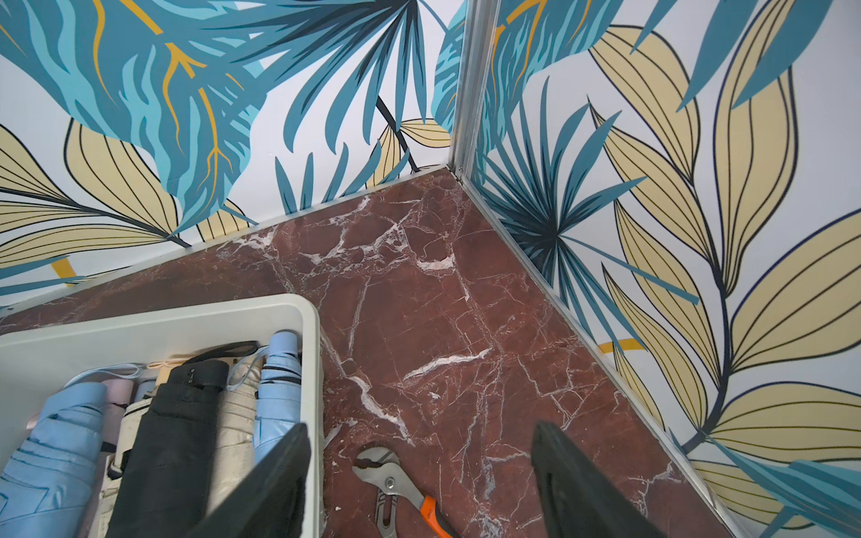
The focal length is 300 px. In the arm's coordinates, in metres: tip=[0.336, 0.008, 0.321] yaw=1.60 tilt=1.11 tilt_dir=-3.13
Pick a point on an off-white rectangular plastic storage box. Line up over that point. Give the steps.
Off-white rectangular plastic storage box: pixel (264, 314)
Going straight down, the gripper lands at: (416, 488)
Offset right in the picture ≈ -0.157 m
Offset up in the picture ≈ 0.128 m
Picture right, in the arm's axes = (cos(yaw), sin(yaw)) = (cos(1.60), sin(1.60)) = (-0.029, 1.000)
Picture up, in the arm's axes = (-sin(yaw), cos(yaw)) = (-1.000, -0.029)
Move = offset right * picture right + offset up * picture up = -0.157 * (-0.029, 1.000) + 0.128 * (-1.000, -0.029) = (-0.123, -0.161) m
Goal = tip + move = (0.336, 0.008) + (-0.123, -0.161) = (0.213, -0.153) m
Distance to move = sqrt((-0.123)^2 + (-0.161)^2) = 0.203 m
Lined up already (within 0.02 m)? 0.203 >= 0.02, so no
